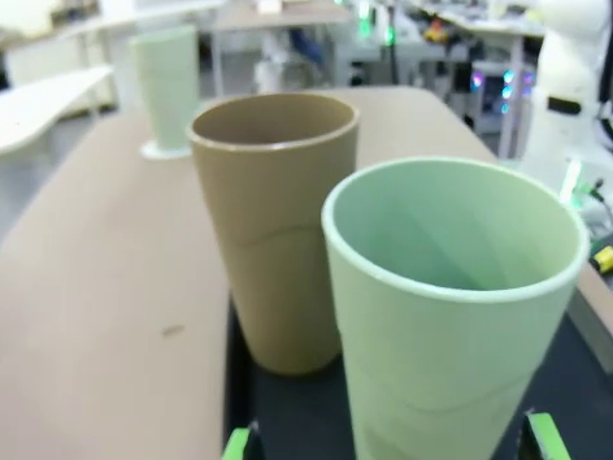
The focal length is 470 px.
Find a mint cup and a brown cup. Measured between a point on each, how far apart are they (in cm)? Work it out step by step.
Mint cup: pixel (457, 256), depth ≈ 19.7 cm
Brown cup: pixel (272, 153), depth ≈ 19.3 cm
Gap across the image ≈ 9.0 cm
Depth gap = 19.7 - 19.3 = 0.4 cm
Total distance = sqrt(gap across the image^2 + depth gap^2) = sqrt(9.0^2 + 0.4^2) = 9.0 cm
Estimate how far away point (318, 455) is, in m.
0.252
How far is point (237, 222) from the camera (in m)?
0.220
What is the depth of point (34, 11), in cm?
293.6
